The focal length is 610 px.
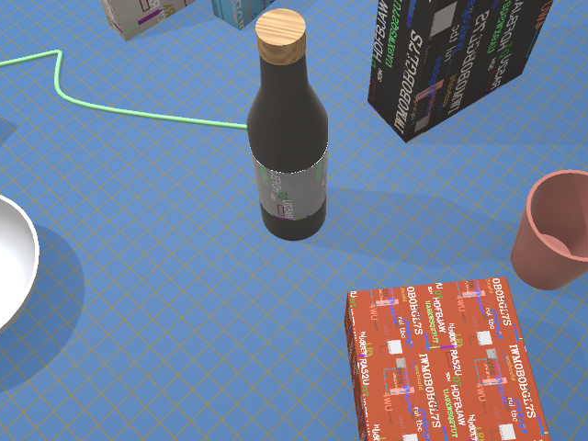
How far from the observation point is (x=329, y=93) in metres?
0.635

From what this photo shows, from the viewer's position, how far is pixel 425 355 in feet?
1.420

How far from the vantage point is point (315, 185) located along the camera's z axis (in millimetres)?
485

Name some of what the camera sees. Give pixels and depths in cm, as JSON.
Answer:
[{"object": "bottle", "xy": [288, 131], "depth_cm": 42.1}, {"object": "cup", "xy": [571, 227], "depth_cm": 52.4}]

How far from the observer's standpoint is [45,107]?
0.638 meters

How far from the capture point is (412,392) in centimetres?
42.1

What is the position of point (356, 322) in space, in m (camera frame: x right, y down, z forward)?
(0.045, 0.075, 0.446)

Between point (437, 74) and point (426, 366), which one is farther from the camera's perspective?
point (437, 74)

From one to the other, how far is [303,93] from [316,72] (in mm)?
254

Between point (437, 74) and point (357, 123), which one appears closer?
point (437, 74)

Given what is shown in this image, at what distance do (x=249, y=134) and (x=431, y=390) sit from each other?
22.1 centimetres

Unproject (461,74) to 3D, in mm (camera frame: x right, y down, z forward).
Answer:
(153, -133, 557)

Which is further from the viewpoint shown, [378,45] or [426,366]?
[378,45]

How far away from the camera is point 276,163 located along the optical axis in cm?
44.5

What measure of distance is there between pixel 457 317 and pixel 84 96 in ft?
1.443

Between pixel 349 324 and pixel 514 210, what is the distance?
0.208 meters

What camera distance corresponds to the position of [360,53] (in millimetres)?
659

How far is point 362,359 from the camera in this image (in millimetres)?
433
